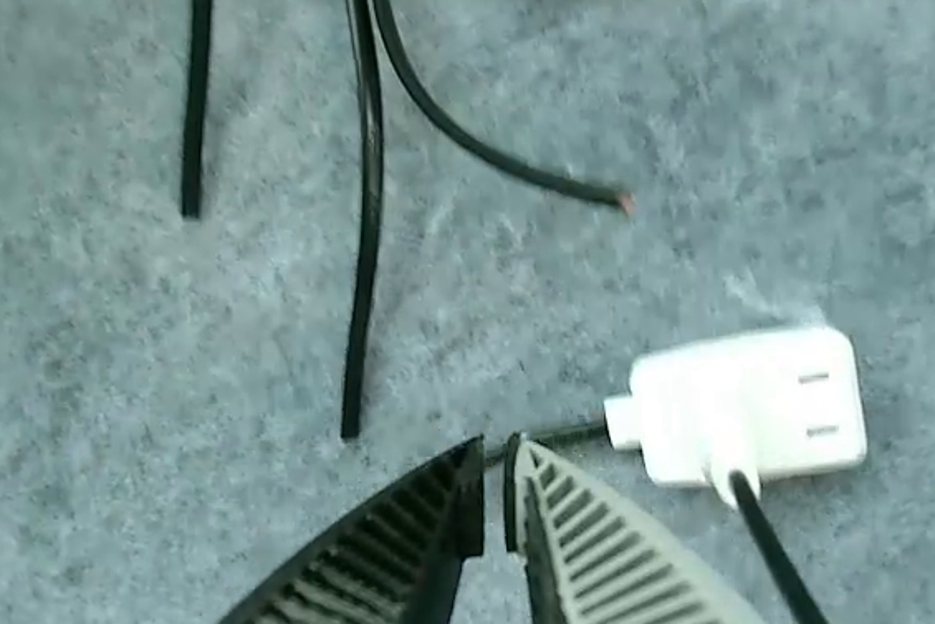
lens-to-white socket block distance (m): 0.163
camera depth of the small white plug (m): 0.176
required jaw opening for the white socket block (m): 0.031
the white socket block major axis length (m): 0.054
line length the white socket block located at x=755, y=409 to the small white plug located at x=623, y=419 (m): 0.030
